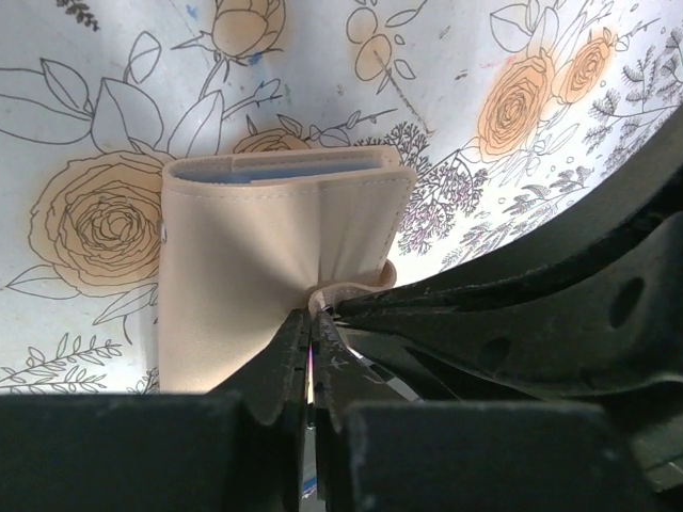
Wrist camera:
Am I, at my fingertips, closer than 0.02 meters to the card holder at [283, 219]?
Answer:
No.
